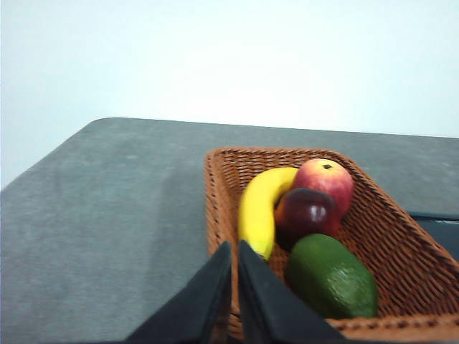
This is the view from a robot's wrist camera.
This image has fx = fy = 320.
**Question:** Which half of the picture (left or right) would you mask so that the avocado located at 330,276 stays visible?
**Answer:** left

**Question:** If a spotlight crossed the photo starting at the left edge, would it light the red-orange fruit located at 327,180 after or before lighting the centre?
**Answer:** after

